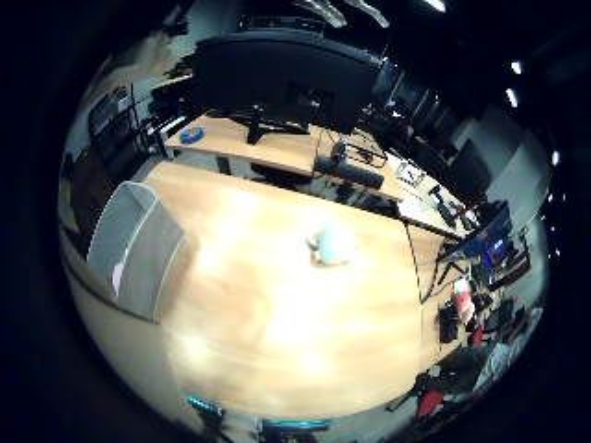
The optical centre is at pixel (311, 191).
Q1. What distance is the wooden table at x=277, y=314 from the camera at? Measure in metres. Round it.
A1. 0.28

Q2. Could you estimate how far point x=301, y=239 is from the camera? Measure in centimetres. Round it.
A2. 42

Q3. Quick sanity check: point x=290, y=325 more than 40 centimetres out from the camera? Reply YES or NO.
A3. NO.

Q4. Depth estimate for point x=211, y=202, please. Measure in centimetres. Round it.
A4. 41

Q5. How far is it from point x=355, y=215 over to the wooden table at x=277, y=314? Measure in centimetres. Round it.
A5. 43

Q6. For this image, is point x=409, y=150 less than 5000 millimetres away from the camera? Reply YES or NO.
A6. YES.

